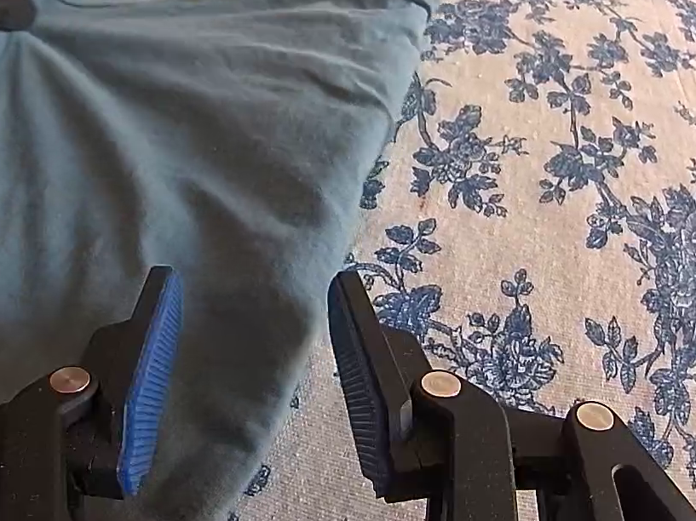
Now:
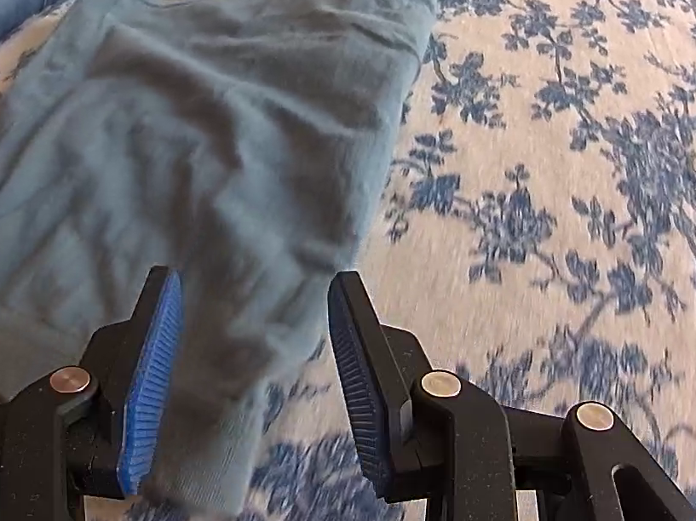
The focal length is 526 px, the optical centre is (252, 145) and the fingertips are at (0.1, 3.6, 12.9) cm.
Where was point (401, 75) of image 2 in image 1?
[363, 140]
